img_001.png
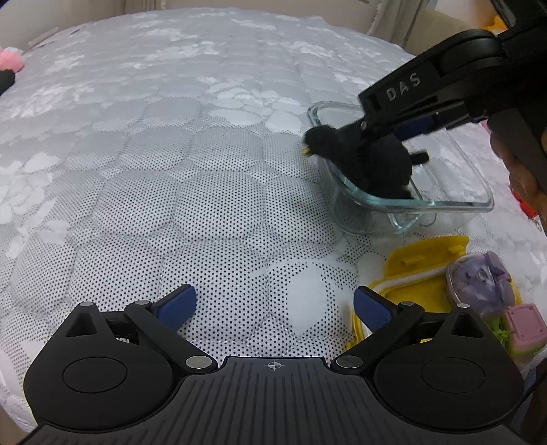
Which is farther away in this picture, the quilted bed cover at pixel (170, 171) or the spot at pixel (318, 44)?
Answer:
The spot at pixel (318, 44)
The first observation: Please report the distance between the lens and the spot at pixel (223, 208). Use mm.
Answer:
198 millimetres
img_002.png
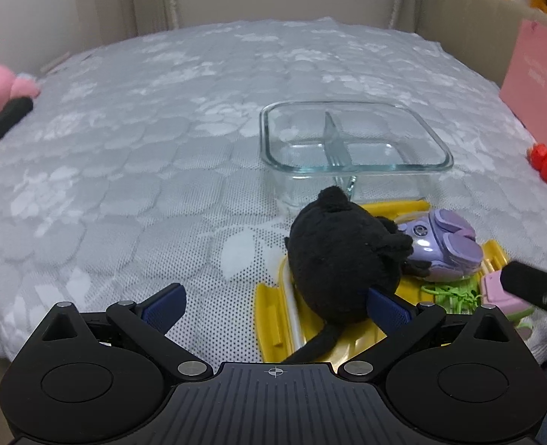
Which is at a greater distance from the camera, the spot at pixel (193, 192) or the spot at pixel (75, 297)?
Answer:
The spot at pixel (193, 192)
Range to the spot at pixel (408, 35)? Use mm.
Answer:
1019 millimetres
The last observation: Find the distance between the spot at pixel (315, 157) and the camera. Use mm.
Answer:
329 millimetres
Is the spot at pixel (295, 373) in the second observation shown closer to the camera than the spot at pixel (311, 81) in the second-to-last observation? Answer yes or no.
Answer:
Yes
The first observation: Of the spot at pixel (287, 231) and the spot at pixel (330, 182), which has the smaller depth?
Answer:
The spot at pixel (287, 231)
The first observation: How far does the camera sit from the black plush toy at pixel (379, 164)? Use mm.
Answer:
180 millimetres
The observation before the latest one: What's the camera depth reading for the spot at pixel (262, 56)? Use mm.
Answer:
430 millimetres
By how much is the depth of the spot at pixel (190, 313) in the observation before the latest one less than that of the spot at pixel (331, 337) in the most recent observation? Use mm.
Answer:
37 millimetres
